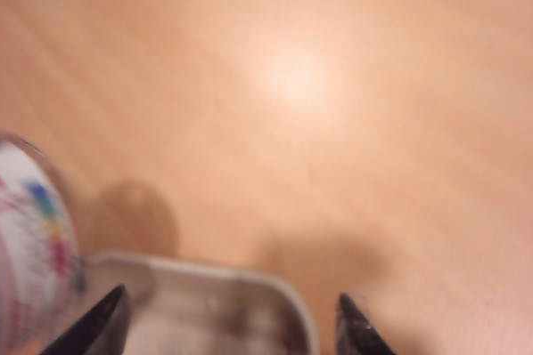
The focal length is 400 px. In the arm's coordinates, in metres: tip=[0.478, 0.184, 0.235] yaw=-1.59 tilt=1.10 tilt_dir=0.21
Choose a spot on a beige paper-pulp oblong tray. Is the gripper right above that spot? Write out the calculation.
Beige paper-pulp oblong tray: at (194, 310)
Where the gripper would land: (380, 339)
Error right in the picture ≈ -0.119 m
Error up in the picture ≈ 0.017 m
Picture right, in the arm's axes = (cos(yaw), sin(yaw)) = (cos(-1.59), sin(-1.59)) = (-0.019, -1.000)
Picture up, in the arm's axes = (-sin(yaw), cos(yaw)) = (1.000, -0.019)
Move = error right · picture right + error up · picture up = -0.119 · (-0.019, -1.000) + 0.017 · (1.000, -0.019) = (0.019, 0.119) m
Target = tip + move = (0.478, 0.184) + (0.019, 0.119) = (0.497, 0.303) m
Length of the move = √(0.019² + 0.119²) = 0.121 m
Lined up (within 0.02 m)? 0.121 ≥ 0.02, so no
